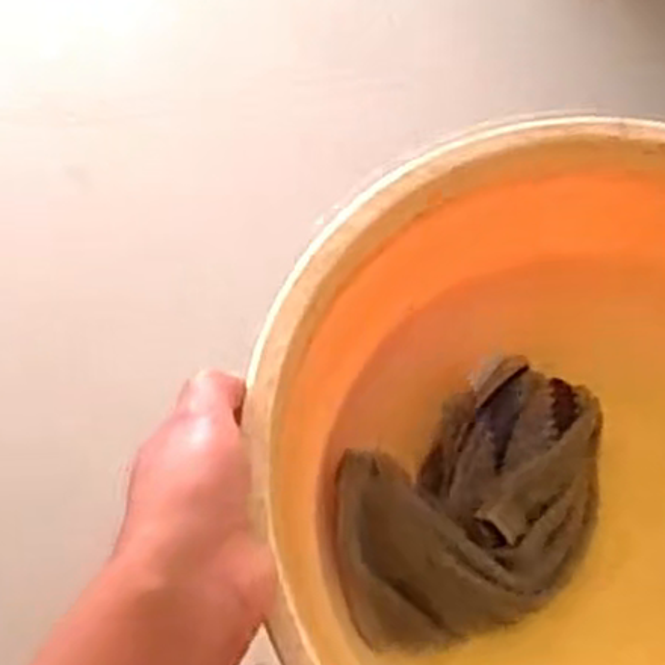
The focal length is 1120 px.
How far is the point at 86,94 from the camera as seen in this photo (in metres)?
1.803

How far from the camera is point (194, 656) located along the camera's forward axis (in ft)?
1.248

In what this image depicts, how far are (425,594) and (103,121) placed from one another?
137.7 cm

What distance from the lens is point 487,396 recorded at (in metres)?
0.595

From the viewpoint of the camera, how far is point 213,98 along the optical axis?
190.3 centimetres

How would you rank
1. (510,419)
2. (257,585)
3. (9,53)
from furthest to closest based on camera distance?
(9,53) → (510,419) → (257,585)

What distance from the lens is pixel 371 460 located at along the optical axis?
0.568 metres

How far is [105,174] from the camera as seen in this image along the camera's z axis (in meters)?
1.747

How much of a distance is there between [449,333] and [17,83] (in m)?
1.310

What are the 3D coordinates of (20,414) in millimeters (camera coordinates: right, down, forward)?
(-436, 118, 1605)

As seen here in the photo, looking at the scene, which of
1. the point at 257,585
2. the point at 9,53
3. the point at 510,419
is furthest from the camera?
the point at 9,53

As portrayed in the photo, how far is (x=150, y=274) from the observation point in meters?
1.726

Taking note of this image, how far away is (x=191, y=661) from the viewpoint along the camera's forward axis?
380mm

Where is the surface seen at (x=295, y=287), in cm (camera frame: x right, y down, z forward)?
(-1.6, -1.9, 50.6)

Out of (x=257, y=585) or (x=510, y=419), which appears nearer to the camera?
(x=257, y=585)

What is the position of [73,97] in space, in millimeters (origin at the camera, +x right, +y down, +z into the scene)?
(-388, -348, 1789)

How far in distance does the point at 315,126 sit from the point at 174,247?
347 millimetres

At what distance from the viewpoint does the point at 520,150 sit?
1.870 ft

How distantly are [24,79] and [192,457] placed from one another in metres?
1.494

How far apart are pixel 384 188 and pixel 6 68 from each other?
1402 mm

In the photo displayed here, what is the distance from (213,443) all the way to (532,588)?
0.209 meters
